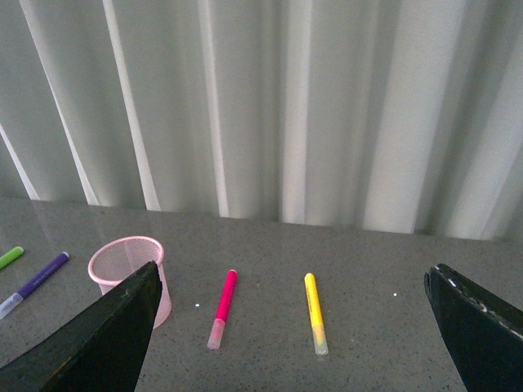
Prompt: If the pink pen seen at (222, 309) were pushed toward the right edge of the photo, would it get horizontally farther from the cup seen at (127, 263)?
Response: yes

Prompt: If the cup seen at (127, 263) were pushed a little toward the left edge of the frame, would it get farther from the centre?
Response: yes

